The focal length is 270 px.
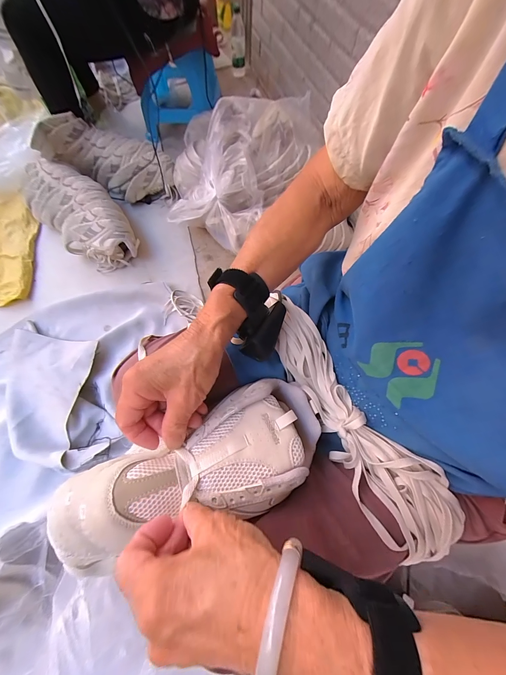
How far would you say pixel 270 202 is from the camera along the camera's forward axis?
817 mm

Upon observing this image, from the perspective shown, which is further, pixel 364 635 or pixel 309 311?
pixel 309 311

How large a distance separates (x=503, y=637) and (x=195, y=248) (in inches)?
39.10

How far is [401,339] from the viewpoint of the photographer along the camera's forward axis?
23.9cm

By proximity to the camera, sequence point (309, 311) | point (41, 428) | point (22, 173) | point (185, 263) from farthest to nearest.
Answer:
point (22, 173) > point (185, 263) > point (41, 428) > point (309, 311)

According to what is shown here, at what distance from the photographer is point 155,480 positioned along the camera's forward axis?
22.8 cm

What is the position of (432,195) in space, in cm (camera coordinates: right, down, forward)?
(12.3, -9.7, 18.4)

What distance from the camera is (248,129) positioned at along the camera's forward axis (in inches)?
27.83

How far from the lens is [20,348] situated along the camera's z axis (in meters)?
0.73

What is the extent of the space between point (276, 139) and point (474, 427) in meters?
0.80

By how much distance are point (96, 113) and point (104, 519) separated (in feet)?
5.08

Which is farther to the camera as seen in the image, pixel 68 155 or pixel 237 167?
pixel 68 155

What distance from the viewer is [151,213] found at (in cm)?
100.8

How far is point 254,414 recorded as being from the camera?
26.4 centimetres

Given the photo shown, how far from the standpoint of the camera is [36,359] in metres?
0.72

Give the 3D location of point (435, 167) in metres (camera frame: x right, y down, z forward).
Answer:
(0.127, -0.118, 0.186)

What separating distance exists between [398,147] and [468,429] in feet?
0.76

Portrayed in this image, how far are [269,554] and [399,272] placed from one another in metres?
0.21

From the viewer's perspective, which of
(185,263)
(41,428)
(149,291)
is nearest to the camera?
(41,428)

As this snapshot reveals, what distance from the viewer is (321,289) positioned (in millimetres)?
344

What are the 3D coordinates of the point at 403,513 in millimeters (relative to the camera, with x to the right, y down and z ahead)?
(149, 174, 265)

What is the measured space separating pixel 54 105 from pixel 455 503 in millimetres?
1628

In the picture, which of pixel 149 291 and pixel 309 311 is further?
pixel 149 291
